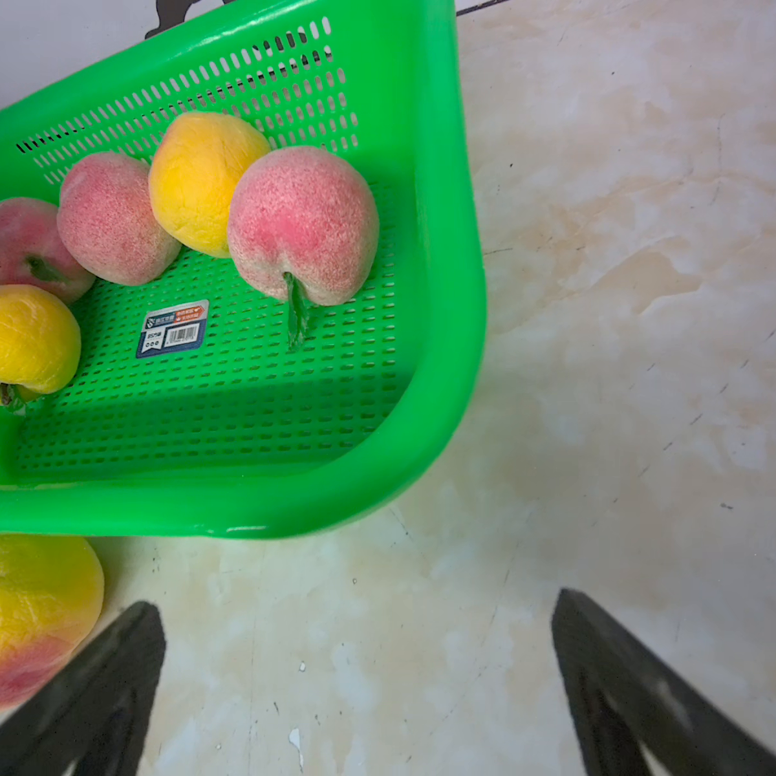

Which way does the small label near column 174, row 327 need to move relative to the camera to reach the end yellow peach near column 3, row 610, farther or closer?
Closer.

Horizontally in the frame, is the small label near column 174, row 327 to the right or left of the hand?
Left.

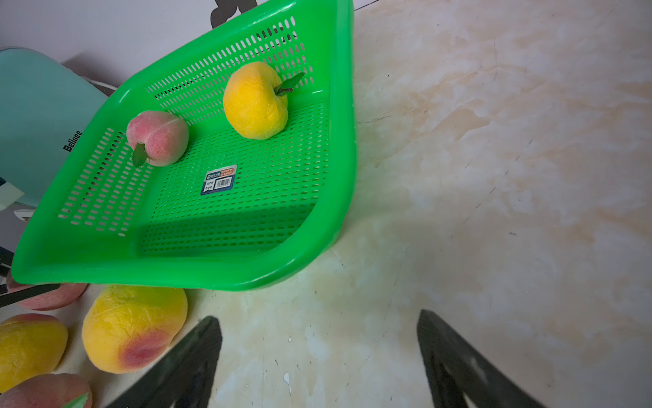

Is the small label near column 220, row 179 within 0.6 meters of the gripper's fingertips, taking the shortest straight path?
Yes.

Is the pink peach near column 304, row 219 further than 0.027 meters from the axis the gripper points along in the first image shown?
Yes.

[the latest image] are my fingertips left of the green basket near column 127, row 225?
No.

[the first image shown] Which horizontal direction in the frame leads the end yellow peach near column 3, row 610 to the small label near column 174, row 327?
Right.

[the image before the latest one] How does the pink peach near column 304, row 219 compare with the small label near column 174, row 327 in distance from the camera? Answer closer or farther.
Closer.

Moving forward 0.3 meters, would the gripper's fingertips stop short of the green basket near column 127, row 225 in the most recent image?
No.

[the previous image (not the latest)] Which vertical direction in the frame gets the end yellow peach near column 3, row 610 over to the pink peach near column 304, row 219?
Up.

